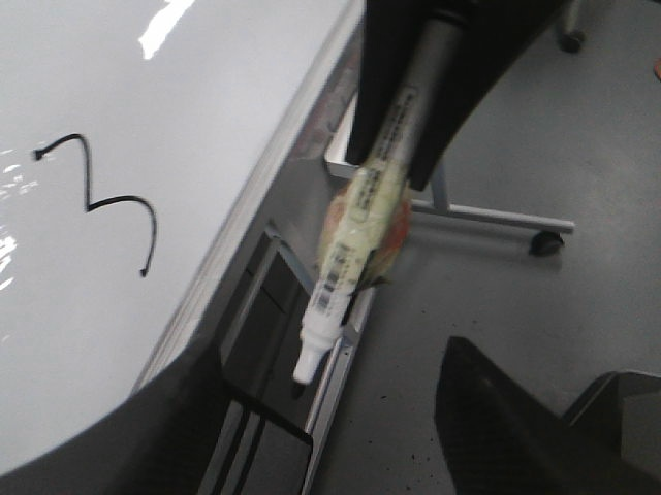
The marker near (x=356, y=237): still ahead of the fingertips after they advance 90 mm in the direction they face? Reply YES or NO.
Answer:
NO
